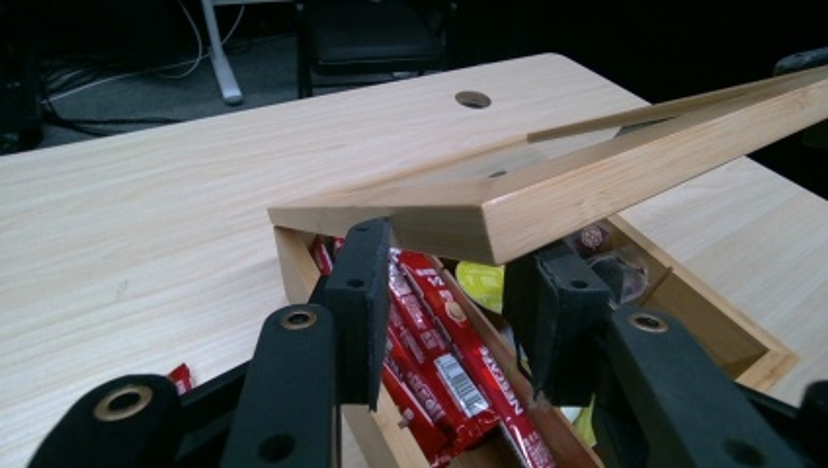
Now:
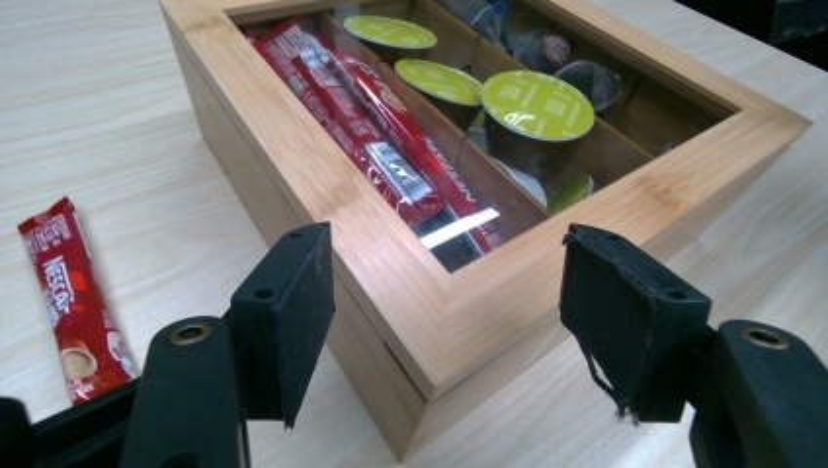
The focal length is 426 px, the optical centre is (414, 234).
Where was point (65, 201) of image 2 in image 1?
[183, 367]
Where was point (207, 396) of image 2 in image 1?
on the gripper
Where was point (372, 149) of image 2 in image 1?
[439, 363]
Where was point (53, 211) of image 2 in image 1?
[174, 375]
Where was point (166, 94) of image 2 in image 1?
[255, 247]
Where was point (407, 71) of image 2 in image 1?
[465, 278]
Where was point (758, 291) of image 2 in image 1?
out of view
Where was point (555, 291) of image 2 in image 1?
out of view
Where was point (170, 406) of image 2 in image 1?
on the gripper
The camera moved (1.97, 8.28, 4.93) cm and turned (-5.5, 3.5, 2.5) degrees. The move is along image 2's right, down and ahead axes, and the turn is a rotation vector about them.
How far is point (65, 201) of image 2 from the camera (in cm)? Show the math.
In image 1: (183, 367)
Lens distortion: small
Corrected for the turn = (183, 367) rotated by (5.5, -3.5, -2.5) degrees = (160, 338)
Disparity in y = 338 - 201 = 137 px
Pixels from centre = 338 - 234 = 104 px
Depth = (focal length * move down - pixels from centre * move ahead) / disparity = (426 * 8.28 - 104 * 4.93) / 137 = (3527.28 - 512.72) / 137 = 3014.56 / 137 = 22.0 cm
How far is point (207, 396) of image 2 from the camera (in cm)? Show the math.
In image 1: it moves with the camera, so can't triangulate
Depth ~ 5.3 cm
